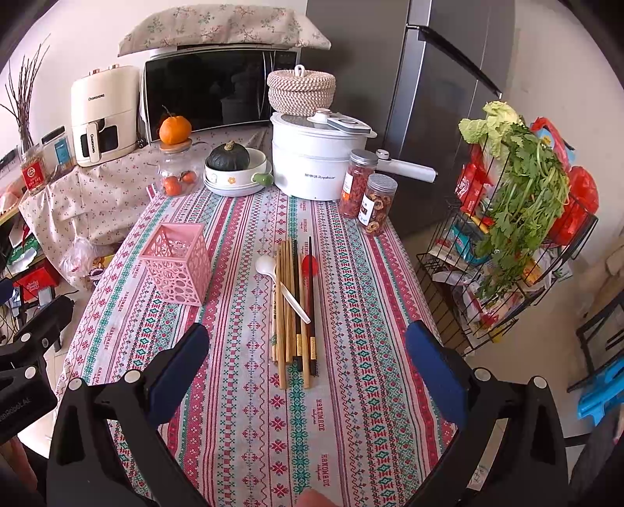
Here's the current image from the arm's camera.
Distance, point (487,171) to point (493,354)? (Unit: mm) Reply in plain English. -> A straight line from point (487,171) to point (493,354) would be 669 mm long.
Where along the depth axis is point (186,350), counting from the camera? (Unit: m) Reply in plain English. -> Relative to the camera, point (186,350) sits at a depth of 0.084 m.
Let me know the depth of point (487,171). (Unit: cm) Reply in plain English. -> Seen from the camera, point (487,171) lies at a depth of 34.5 cm.
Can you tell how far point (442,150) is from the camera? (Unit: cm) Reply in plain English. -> The camera sees point (442,150) at a depth of 71.1 cm.
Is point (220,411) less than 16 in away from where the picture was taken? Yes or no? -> yes
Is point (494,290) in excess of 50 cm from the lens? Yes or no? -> no
